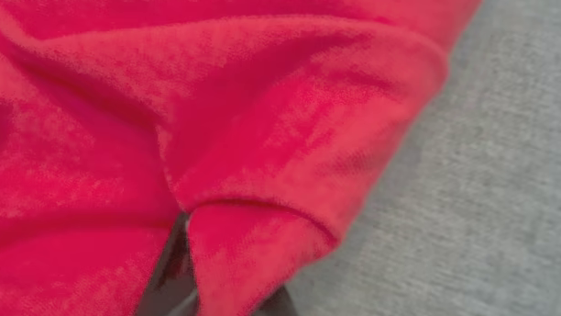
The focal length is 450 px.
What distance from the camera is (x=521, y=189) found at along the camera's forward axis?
106 millimetres

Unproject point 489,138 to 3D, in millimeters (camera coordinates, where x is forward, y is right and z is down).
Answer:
(111, 46, -4)

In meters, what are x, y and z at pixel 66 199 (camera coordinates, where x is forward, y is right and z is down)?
(0.104, -0.052, 0.010)

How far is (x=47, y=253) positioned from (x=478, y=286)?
0.096 meters

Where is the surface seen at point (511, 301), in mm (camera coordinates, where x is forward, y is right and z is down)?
(96, 45, 29)

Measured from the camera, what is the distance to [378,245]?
10.0 cm

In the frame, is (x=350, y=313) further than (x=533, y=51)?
No

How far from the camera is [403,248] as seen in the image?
100 millimetres

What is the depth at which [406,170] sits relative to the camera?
10.7cm

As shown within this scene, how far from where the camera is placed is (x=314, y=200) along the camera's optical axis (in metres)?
0.087

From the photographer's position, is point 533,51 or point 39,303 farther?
point 533,51

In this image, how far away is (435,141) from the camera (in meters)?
0.110

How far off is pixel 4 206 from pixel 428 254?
99mm

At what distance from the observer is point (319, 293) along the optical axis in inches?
3.76

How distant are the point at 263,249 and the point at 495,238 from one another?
5.1 cm

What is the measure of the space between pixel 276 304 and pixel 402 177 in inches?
1.79

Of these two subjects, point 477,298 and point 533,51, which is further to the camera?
point 533,51

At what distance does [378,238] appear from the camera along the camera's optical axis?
0.100 metres

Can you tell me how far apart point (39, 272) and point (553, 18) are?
141 mm

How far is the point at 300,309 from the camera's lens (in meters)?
0.094

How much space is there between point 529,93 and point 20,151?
0.409 feet
